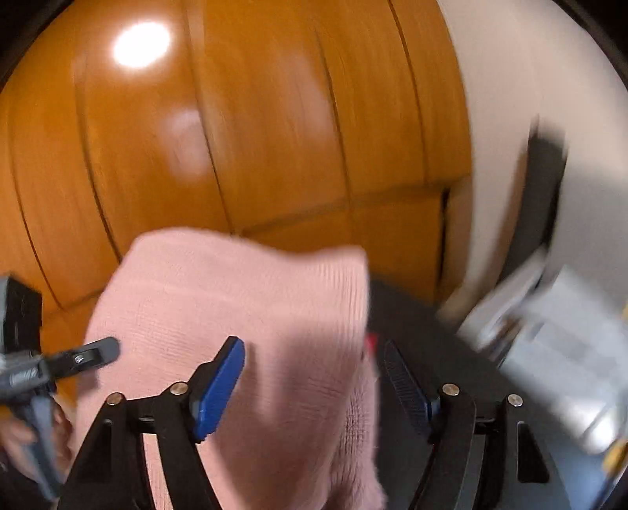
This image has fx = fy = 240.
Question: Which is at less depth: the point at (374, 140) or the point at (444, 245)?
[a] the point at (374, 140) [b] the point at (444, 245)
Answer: [a]

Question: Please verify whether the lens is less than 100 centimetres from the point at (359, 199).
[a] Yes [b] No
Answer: [a]

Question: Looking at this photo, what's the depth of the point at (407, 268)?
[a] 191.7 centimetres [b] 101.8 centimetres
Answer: [b]

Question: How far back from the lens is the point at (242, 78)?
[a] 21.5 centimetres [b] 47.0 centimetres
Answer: [b]

